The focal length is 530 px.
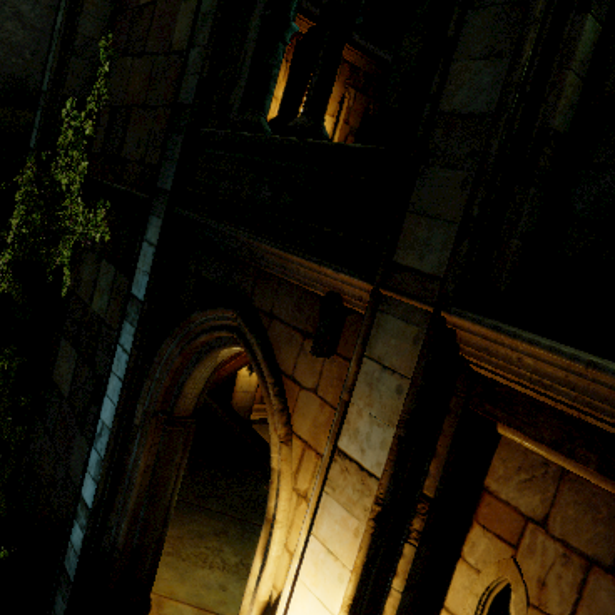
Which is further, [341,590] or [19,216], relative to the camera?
[19,216]

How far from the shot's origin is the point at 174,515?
9744 millimetres

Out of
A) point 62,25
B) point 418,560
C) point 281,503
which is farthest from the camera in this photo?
point 62,25

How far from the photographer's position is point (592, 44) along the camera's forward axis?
9.48 ft

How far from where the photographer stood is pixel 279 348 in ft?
14.7

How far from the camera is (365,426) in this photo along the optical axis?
3.45 meters

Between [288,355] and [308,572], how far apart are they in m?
1.58

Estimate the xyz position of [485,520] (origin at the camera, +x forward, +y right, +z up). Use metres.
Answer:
(3.21, 1.07, -1.27)

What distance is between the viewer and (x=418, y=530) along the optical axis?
329 centimetres

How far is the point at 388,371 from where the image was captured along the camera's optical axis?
3.35 m

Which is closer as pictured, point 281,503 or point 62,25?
point 281,503

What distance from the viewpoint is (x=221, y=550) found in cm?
914

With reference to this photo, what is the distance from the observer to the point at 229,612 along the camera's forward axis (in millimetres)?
7850

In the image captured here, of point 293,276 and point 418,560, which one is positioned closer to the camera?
point 418,560

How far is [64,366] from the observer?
8.58m

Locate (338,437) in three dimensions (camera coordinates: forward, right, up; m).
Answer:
(3.61, 0.21, -0.86)

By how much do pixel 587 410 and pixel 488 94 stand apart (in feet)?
5.95

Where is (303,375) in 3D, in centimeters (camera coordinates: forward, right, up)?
(423, -2, -52)

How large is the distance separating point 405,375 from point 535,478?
923 millimetres

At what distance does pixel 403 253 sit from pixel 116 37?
760cm

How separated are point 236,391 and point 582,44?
11959mm

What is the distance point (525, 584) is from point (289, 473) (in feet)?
5.96

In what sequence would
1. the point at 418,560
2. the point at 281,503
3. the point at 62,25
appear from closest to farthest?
1. the point at 418,560
2. the point at 281,503
3. the point at 62,25
